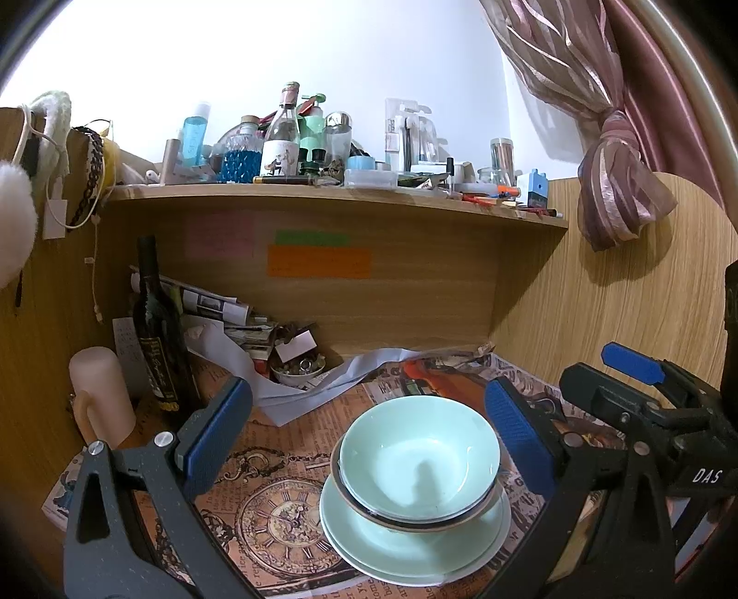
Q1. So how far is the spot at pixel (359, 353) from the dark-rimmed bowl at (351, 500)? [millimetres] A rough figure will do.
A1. 432 millimeters

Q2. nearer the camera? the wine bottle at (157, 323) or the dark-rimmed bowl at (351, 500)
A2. the dark-rimmed bowl

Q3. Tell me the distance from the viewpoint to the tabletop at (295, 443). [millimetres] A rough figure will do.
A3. 353 millimeters

